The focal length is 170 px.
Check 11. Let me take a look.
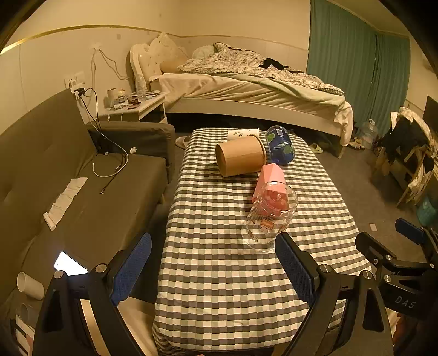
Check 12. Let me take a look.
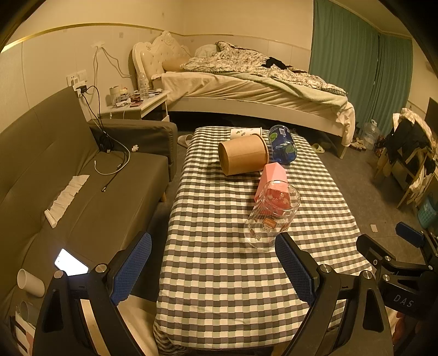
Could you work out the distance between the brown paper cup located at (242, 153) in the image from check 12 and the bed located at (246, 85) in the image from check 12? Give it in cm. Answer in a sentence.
The straight-line distance between the brown paper cup located at (242, 153) in the image from check 12 and the bed located at (246, 85) in the image from check 12 is 118.1 cm.
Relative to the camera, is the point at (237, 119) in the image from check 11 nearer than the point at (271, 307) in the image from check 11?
no
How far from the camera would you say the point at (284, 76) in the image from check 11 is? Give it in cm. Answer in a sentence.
The photo places the point at (284, 76) in the image from check 11 at a depth of 120.5 cm.
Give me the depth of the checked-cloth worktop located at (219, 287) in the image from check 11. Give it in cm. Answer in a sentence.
The distance from the camera to the checked-cloth worktop located at (219, 287) in the image from check 11 is 20.8 cm.
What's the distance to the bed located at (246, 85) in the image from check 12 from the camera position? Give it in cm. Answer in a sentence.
The bed located at (246, 85) in the image from check 12 sits 118.9 cm from the camera.
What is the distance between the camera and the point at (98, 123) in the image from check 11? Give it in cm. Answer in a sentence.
Measured from the camera, the point at (98, 123) in the image from check 11 is 76.4 cm away.
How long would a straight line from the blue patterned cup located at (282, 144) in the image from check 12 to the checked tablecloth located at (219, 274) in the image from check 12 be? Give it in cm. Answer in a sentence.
The checked tablecloth located at (219, 274) in the image from check 12 lies at a distance from the blue patterned cup located at (282, 144) in the image from check 12 of about 32.4 cm.
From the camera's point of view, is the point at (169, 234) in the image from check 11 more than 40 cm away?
no
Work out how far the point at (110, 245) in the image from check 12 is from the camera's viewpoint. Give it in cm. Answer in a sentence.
By my estimate, the point at (110, 245) in the image from check 12 is 44.8 cm from the camera.
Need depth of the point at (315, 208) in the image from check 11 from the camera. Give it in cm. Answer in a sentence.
The point at (315, 208) in the image from check 11 sits 31.2 cm from the camera.
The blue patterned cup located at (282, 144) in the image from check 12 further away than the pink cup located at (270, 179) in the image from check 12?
yes
